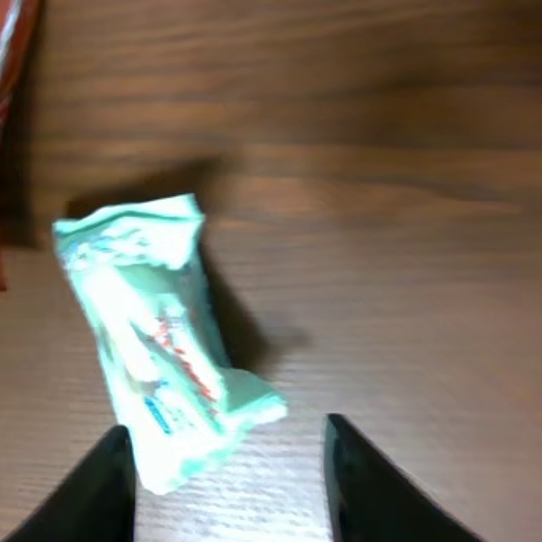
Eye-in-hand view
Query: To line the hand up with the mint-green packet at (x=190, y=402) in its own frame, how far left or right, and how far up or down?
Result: left 0.9 centimetres; down 4.5 centimetres
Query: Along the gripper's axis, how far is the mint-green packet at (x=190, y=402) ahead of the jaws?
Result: about 7.7 centimetres
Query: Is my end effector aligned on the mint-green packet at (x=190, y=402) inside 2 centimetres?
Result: nope
